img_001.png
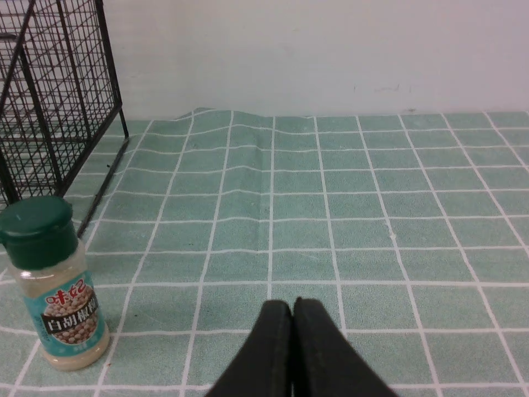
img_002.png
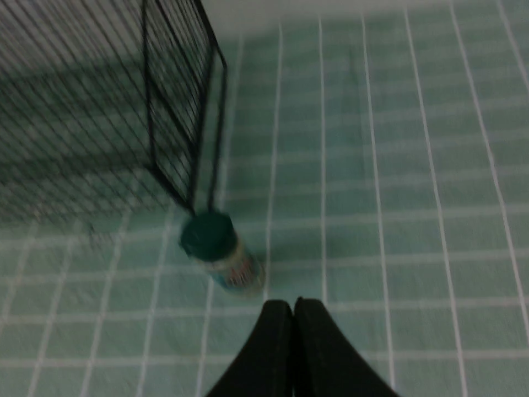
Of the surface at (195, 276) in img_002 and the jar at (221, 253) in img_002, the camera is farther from the surface at (195, 276) in img_002.
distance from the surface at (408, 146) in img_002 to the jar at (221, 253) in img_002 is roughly 22.3 centimeters
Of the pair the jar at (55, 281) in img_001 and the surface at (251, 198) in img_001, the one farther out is the surface at (251, 198) in img_001.
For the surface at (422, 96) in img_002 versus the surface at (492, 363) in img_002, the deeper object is the surface at (422, 96) in img_002.
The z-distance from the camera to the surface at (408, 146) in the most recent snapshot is 46.5 centimeters.
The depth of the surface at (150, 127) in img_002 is 35.9 centimeters.
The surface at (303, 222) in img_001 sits 42.1 centimeters from the camera.
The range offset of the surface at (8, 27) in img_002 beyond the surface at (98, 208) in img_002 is 9.0 centimeters.
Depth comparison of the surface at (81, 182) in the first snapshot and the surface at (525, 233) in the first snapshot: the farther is the surface at (81, 182) in the first snapshot.
